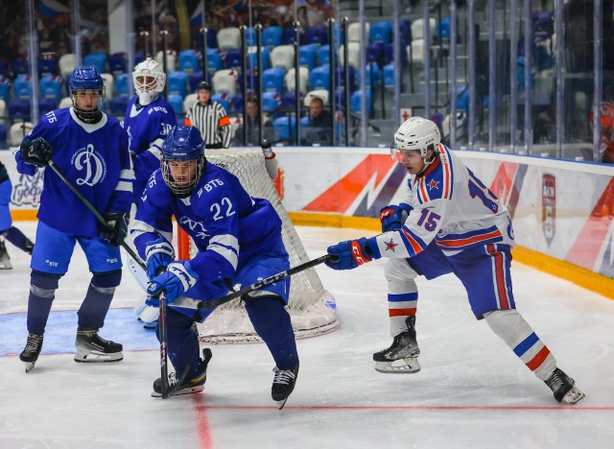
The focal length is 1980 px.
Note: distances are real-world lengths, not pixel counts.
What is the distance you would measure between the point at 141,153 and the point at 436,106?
266 inches

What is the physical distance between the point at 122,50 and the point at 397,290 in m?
12.0

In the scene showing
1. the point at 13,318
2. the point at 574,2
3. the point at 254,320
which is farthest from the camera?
the point at 574,2

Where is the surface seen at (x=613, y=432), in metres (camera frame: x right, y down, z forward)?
(0.88, 0.60, 5.70)

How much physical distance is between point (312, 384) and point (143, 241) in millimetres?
1099

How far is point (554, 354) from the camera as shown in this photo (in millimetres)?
7656

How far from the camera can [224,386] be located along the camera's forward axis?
6.84 meters

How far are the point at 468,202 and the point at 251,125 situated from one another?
11.1 metres

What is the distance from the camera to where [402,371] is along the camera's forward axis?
23.3 feet

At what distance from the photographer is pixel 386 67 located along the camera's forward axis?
52.4 feet

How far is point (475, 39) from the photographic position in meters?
14.1

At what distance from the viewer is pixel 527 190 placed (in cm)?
1160

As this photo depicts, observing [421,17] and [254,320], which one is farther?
[421,17]

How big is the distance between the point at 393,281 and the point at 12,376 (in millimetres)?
1419

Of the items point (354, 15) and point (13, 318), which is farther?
point (354, 15)

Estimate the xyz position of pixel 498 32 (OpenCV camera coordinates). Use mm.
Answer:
(1290, -1297, 13357)

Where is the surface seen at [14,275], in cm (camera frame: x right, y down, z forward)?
(-172, 30, 1169)

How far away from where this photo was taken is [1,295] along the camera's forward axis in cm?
1044

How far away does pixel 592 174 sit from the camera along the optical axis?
10.0 metres

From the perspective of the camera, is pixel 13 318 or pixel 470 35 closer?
pixel 13 318

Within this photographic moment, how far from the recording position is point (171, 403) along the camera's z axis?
6.42 m

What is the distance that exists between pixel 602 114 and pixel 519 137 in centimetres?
221

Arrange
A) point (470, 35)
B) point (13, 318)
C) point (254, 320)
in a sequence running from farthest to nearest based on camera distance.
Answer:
1. point (470, 35)
2. point (13, 318)
3. point (254, 320)
